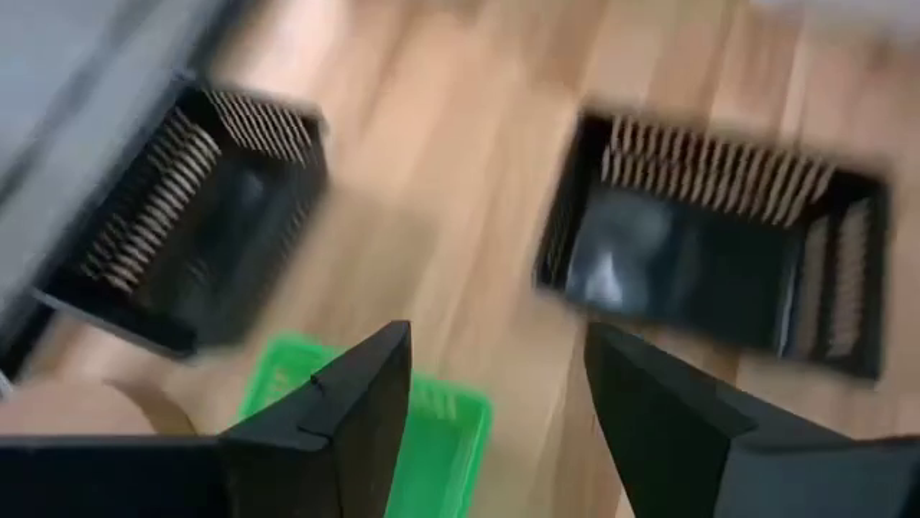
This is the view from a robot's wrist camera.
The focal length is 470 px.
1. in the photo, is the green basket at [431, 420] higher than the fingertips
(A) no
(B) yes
(A) no
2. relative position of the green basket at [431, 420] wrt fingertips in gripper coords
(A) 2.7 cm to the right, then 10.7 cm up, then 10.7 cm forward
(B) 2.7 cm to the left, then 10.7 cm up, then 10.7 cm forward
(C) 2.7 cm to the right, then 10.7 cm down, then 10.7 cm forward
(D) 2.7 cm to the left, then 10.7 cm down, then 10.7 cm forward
(D) 2.7 cm to the left, then 10.7 cm down, then 10.7 cm forward
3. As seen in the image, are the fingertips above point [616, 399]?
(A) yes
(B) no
(A) yes
